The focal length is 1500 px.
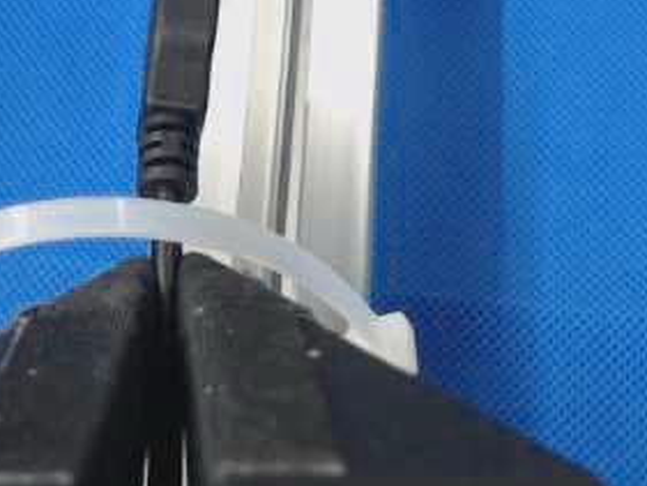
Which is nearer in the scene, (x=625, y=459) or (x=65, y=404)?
(x=65, y=404)

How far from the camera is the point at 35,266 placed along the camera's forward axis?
230mm

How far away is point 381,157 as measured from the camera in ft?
0.796

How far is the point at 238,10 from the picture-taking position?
0.734ft

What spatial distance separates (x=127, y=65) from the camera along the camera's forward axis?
0.814 ft

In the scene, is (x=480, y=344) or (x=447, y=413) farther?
(x=480, y=344)

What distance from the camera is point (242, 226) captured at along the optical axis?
0.561 feet

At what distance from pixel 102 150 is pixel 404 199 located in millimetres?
49

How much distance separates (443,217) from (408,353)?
0.051 m

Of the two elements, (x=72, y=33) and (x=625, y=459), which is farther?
(x=72, y=33)

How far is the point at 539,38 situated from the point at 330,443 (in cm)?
17.6

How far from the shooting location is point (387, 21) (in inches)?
10.02

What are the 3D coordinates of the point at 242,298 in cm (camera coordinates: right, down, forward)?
(-0.7, 0.5, 12.7)

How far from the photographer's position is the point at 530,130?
0.247m

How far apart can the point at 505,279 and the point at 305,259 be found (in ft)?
0.231

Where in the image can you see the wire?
[183, 47]

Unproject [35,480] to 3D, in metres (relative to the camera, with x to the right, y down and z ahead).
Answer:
(-0.016, 0.013, 0.080)

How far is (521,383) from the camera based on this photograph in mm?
227
